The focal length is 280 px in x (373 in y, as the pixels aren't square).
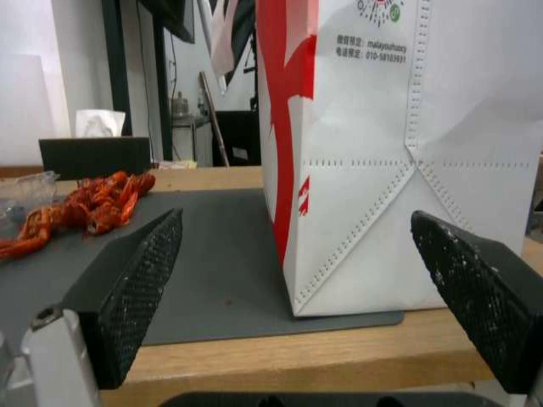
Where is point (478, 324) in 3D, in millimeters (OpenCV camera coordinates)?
(64, 28, 85)

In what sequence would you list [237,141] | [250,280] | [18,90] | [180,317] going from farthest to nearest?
[237,141]
[18,90]
[250,280]
[180,317]

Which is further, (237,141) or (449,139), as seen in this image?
(237,141)

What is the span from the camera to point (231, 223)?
0.41 metres

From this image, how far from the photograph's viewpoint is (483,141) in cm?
21.0

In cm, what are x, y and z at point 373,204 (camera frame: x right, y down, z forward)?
(7.5, 0.0, 20.9)

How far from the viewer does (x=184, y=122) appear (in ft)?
5.91

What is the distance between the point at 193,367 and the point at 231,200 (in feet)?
1.12

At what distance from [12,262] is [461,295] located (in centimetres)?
44.2

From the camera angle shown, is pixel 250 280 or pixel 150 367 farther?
pixel 250 280

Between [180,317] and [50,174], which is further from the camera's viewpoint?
[50,174]

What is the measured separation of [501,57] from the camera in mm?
199

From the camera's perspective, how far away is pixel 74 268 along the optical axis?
0.32 meters

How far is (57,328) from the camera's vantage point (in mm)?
67

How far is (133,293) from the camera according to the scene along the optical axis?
3.34 inches

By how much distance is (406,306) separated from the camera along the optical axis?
0.23 metres

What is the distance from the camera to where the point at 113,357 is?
76 millimetres

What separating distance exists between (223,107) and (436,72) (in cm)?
272.2

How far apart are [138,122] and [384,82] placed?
1.15 m

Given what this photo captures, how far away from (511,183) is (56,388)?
11.48 inches

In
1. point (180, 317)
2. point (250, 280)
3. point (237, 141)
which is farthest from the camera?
point (237, 141)

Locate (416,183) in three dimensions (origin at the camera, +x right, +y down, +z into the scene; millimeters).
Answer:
(110, -13, 210)

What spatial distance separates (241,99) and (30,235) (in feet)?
8.29
